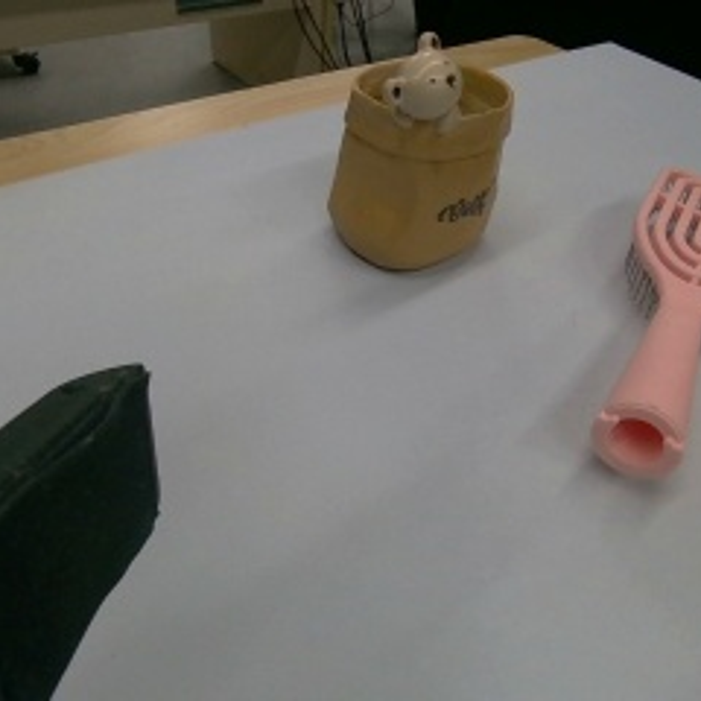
Q: The small tan paper-like pouch at (422,165) doesn't move. Which way, right or left, does the pink hairbrush at (684,299) need to travel in the image to reach it?
A: Left
Q: Does the small tan paper-like pouch at (422,165) span less than 12 cm in width?
A: Yes
Q: With the little pale figurine at (424,83) as the goal, is the required motion of the pink hairbrush at (684,299) to the left or to the right in the image?
A: Left
